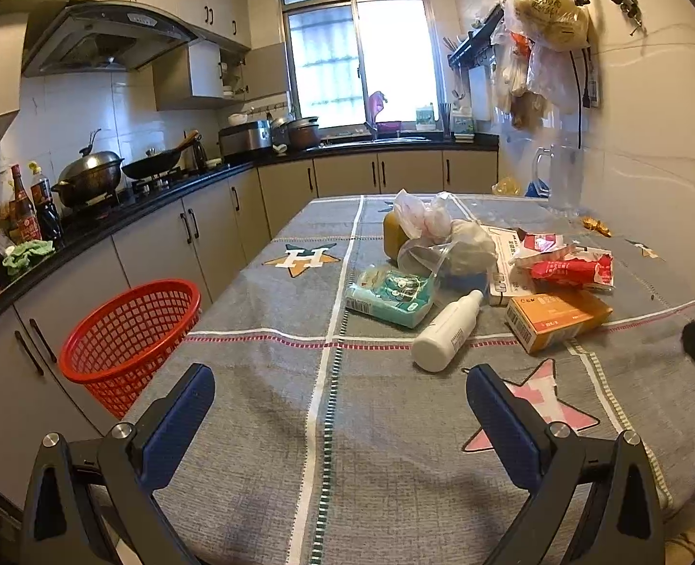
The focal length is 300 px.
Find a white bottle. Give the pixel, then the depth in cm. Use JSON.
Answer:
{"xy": [447, 330], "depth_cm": 19.9}

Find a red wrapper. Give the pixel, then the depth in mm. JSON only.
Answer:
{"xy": [568, 269], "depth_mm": 205}

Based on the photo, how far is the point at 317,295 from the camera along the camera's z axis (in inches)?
12.08

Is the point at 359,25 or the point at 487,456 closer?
the point at 487,456

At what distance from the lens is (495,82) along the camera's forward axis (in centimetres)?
105.1

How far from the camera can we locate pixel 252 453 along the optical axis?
14.9 cm

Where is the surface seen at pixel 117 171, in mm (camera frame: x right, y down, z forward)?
(-894, -429, 837)

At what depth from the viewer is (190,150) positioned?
160.2 cm

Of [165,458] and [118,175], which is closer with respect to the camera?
[165,458]

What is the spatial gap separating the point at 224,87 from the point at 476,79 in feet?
5.604

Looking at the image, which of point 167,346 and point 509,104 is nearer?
point 167,346

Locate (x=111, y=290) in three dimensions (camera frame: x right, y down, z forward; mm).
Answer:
(-695, 27, 672)

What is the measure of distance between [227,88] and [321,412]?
7.608 feet

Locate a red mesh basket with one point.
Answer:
(133, 335)

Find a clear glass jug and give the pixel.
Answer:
[558,178]

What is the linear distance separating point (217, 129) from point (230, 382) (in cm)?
239.0

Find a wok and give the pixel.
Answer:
[89,178]

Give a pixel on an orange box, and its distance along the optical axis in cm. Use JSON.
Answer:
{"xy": [556, 318], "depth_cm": 19.7}

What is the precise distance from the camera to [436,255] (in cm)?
26.5

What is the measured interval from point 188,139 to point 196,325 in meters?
1.178

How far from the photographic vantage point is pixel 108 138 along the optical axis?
101.0cm

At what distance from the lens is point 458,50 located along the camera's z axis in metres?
1.318

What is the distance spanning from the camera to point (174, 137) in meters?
1.534
